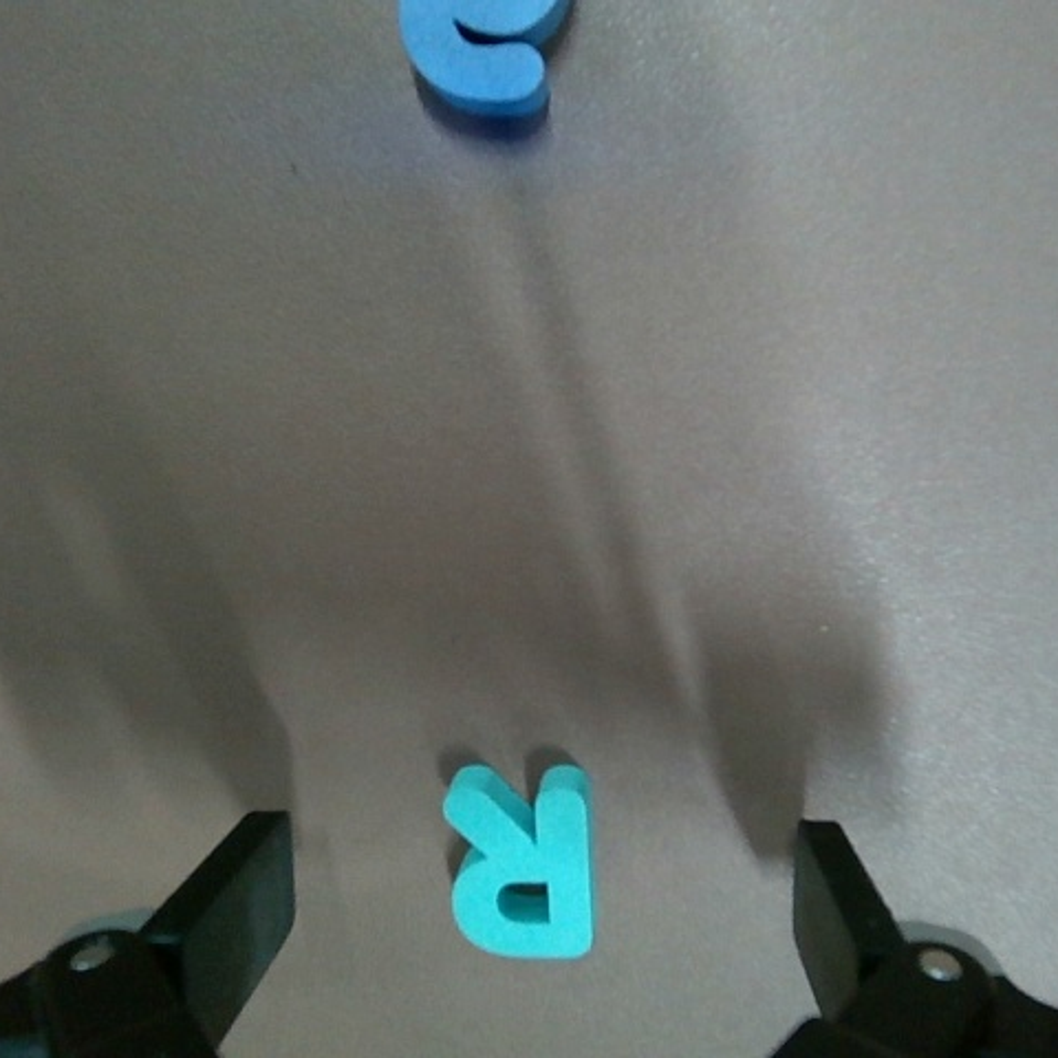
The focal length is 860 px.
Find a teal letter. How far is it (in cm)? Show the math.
Pixel: (521, 893)
Opposite edges: (519, 799), (519, 957)
Span in pixels = 957 - 799 = 158 px
Real span ≈ 2.9 cm
Distance from the camera = focal length * real span / span in pixels = 860 * 2.9 / 158 = 15.8 cm
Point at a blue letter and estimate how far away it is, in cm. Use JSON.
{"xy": [472, 49], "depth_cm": 12.2}
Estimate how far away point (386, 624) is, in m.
0.148
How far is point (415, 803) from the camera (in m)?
0.154
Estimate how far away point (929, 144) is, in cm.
12.8
